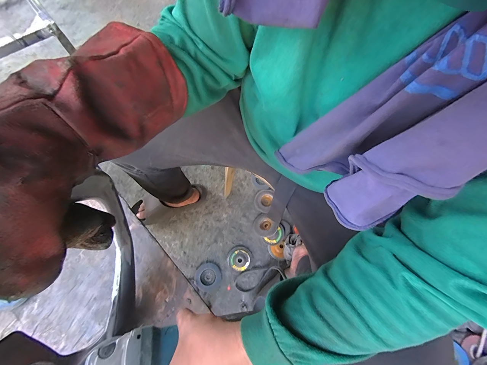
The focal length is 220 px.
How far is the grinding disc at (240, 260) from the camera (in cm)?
82.6
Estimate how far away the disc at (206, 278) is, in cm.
80.3
